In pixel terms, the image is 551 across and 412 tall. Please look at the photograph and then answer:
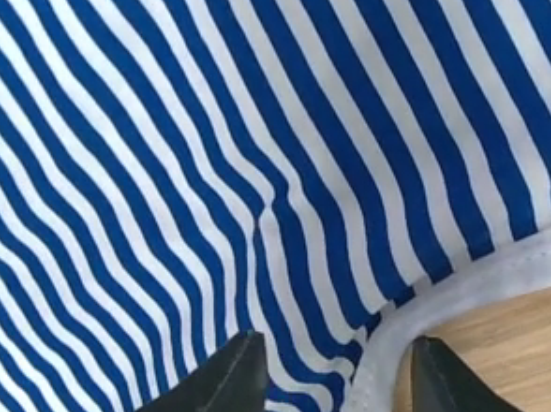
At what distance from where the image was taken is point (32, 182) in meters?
0.183

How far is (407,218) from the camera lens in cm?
15.2

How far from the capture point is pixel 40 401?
20.5cm

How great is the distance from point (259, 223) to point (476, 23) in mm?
63

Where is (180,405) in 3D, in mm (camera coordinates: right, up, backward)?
(-13, -28, -102)

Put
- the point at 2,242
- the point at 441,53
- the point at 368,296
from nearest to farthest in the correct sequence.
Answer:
1. the point at 441,53
2. the point at 368,296
3. the point at 2,242

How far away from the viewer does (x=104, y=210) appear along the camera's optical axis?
17.9 cm

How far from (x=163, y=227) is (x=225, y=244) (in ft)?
0.051

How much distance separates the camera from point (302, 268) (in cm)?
16.4

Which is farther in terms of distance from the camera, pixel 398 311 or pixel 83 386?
pixel 83 386

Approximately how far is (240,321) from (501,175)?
70mm

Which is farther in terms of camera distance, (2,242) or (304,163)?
(2,242)

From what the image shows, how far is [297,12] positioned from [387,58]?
2.0 centimetres

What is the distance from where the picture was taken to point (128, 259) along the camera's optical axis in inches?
7.13

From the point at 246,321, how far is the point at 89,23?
0.243ft

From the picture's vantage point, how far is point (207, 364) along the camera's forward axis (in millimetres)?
123

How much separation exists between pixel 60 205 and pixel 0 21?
4.3cm

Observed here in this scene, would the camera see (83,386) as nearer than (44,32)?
No

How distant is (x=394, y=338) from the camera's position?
0.525ft

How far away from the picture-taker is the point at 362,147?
0.497 feet

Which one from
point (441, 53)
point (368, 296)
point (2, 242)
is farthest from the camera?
point (2, 242)

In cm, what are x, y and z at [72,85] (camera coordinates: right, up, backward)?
(-4.5, 2.6, -17.0)

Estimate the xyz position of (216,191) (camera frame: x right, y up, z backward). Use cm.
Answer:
(-1.3, 0.3, -16.7)
